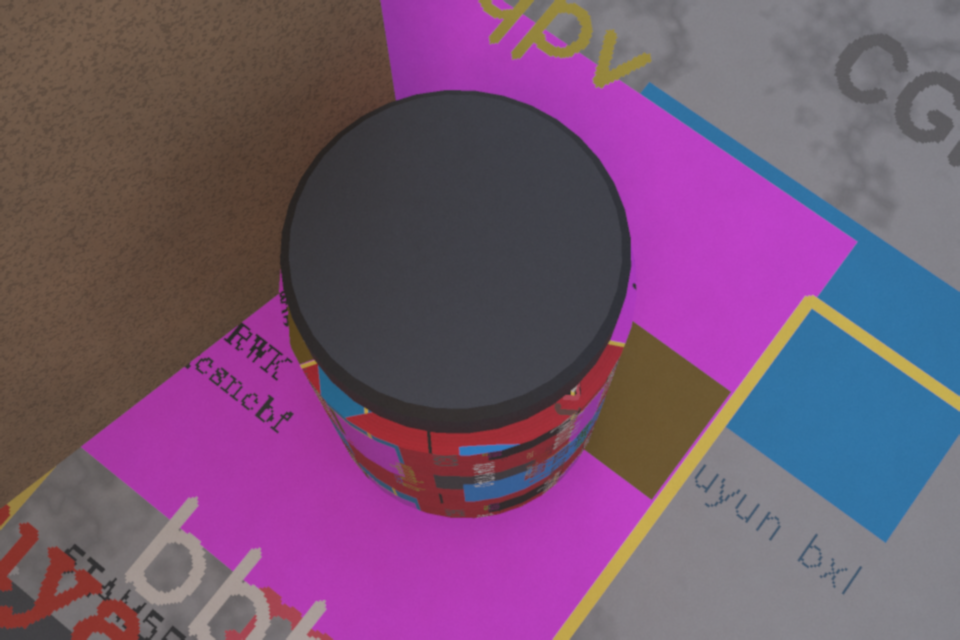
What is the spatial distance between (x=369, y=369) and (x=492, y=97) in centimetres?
6.0

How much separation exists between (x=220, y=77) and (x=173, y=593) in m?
0.152

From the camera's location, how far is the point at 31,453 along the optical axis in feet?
1.095

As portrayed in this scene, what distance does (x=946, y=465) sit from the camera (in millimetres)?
350

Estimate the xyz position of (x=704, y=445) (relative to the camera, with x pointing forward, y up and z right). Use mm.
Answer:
(352, -34, 61)

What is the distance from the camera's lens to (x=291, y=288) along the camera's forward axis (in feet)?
0.804

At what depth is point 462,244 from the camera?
247 millimetres

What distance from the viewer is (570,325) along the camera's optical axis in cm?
24.2

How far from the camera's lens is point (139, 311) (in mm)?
311

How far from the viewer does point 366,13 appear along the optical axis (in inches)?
10.73

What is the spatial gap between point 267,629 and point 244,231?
0.105 m

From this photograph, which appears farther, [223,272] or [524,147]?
[223,272]

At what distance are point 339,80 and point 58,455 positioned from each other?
135 mm

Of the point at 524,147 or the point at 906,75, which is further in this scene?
the point at 906,75

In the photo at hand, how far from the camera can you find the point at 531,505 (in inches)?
13.71

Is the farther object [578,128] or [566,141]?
[578,128]

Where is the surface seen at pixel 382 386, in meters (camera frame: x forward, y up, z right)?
(0.239, -0.012, -0.018)
